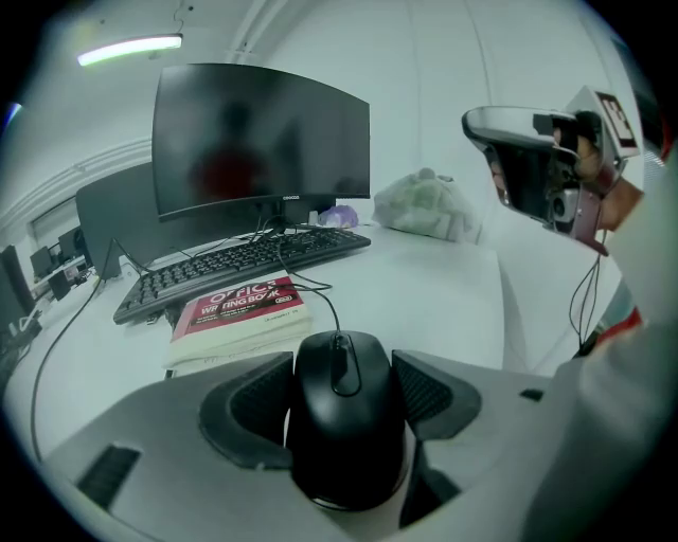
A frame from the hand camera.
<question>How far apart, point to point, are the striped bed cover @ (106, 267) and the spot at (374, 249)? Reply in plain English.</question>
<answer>I can't tell, because I don't see any striped bed cover.</answer>
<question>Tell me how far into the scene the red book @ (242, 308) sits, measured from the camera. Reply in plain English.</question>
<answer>I'd estimate 5.8 in.</answer>
